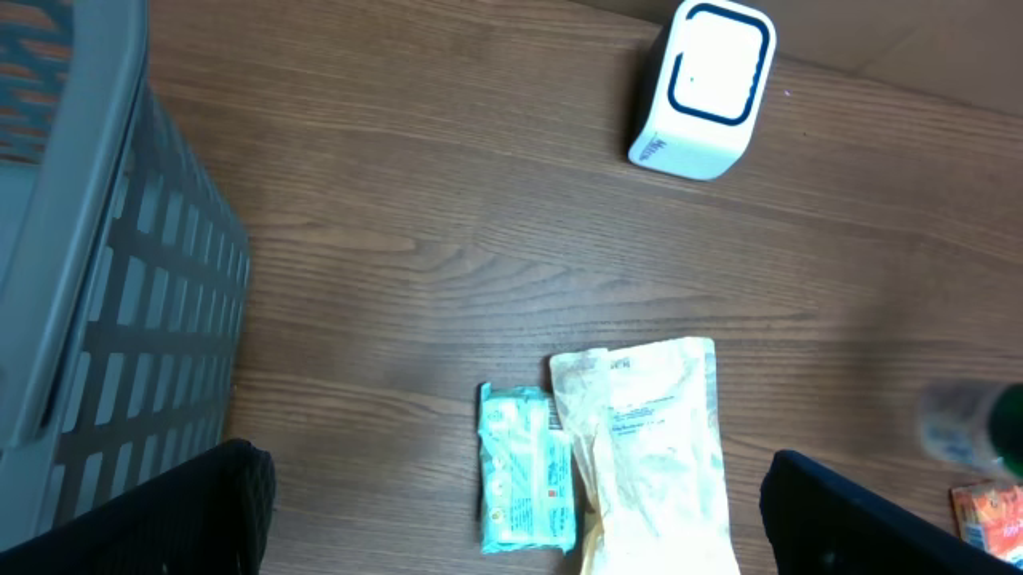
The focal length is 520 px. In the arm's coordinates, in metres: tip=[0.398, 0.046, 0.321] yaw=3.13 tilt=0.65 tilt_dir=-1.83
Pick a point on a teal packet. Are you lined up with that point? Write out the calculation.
Teal packet: at (528, 519)
Going straight down, the gripper lands at: (435, 397)
Gap right in the picture ≈ 0.070 m
Gap up in the picture ≈ -0.087 m
Picture right, in the arm's axes = (cos(yaw), sin(yaw)) = (cos(3.13), sin(3.13)) = (-1.000, 0.012)
Picture up, in the arm's axes = (-sin(yaw), cos(yaw)) = (-0.012, -1.000)
Move = gap right × picture right + gap up × picture up = 0.070 × (-1.000, 0.012) + (-0.087) × (-0.012, -1.000) = (-0.069, 0.088) m
Target = tip + move = (0.398, 0.046) + (-0.069, 0.088) = (0.329, 0.134) m
Distance to move = √((-0.069)² + 0.088²) = 0.112 m
Lined up (within 0.02 m)? 0.112 ≥ 0.02, so no
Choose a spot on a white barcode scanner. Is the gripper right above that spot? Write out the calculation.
White barcode scanner: at (712, 53)
Going straight down, the gripper lands at: (435, 397)
Gap right in the picture ≈ 0.206 m
Gap up in the picture ≈ 0.274 m
Picture right, in the arm's axes = (cos(yaw), sin(yaw)) = (cos(3.13), sin(3.13)) = (-1.000, 0.012)
Picture up, in the arm's axes = (-sin(yaw), cos(yaw)) = (-0.012, -1.000)
Move = gap right × picture right + gap up × picture up = 0.206 × (-1.000, 0.012) + 0.274 × (-0.012, -1.000) = (-0.209, -0.272) m
Target = tip + move = (0.398, 0.046) + (-0.209, -0.272) = (0.189, -0.226) m
Distance to move = √((-0.209)² + (-0.272)²) = 0.343 m
Lined up (within 0.02 m)? 0.343 ≥ 0.02, so no
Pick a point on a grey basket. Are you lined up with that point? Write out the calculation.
Grey basket: at (125, 241)
Going straight down, the gripper lands at: (435, 397)
Gap right in the picture ≈ -0.121 m
Gap up in the picture ≈ 0.063 m
Picture right, in the arm's axes = (cos(yaw), sin(yaw)) = (cos(3.13), sin(3.13)) = (-1.000, 0.012)
Picture up, in the arm's axes = (-sin(yaw), cos(yaw)) = (-0.012, -1.000)
Move = gap right × picture right + gap up × picture up = -0.121 × (-1.000, 0.012) + 0.063 × (-0.012, -1.000) = (0.120, -0.064) m
Target = tip + move = (0.398, 0.046) + (0.120, -0.064) = (0.518, -0.018) m
Distance to move = √(0.120² + (-0.064)²) = 0.136 m
Lined up (within 0.02 m)? 0.136 ≥ 0.02, so no
